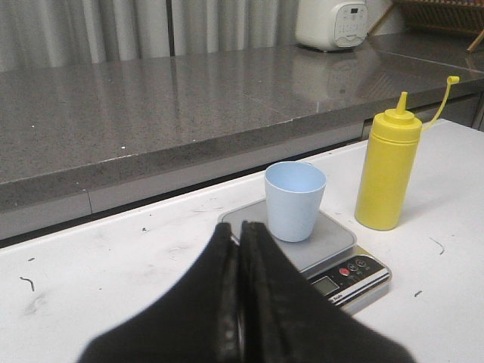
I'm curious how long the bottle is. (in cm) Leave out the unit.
20.4
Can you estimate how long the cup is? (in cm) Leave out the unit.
10.1
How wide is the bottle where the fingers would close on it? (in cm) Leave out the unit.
6.2
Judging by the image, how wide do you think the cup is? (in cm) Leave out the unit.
6.5
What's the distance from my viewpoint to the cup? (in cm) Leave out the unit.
48.7
